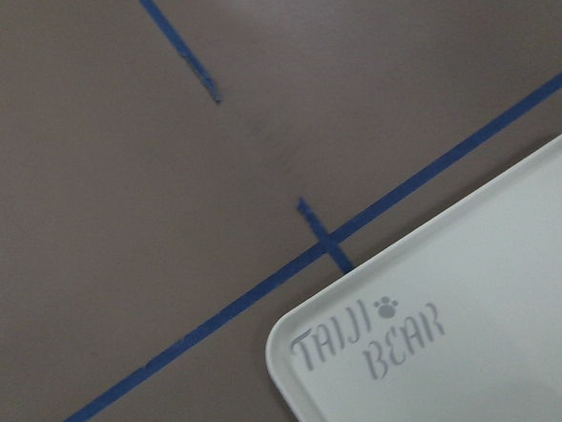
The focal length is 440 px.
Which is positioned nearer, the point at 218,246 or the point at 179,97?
the point at 218,246

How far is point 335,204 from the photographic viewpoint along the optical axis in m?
0.35

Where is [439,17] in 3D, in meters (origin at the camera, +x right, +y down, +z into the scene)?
(0.135, -0.165, 0.381)

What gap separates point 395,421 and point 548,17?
35.0 cm

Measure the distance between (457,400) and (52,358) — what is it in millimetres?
307

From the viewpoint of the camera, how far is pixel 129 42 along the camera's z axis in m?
0.40

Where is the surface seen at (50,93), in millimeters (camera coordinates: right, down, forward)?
(-202, -103, 391)

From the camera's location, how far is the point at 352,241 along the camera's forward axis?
1.136 ft

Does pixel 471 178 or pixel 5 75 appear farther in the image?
pixel 5 75

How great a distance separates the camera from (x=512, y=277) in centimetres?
33.0

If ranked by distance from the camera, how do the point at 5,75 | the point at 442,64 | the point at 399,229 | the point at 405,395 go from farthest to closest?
the point at 5,75, the point at 442,64, the point at 399,229, the point at 405,395

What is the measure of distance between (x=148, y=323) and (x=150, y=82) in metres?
0.20

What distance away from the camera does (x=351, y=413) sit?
0.32m

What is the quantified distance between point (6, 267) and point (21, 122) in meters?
0.13

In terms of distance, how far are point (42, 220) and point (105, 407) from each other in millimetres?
159

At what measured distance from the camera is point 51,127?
384 mm

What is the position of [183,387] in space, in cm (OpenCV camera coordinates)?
(-7.3, 13.3, 33.2)

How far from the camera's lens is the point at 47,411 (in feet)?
1.10

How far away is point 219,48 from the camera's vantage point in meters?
0.39

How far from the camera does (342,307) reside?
0.33m

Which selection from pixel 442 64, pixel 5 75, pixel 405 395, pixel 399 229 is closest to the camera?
pixel 405 395

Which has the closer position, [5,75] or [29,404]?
[29,404]

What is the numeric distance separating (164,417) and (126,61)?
296mm
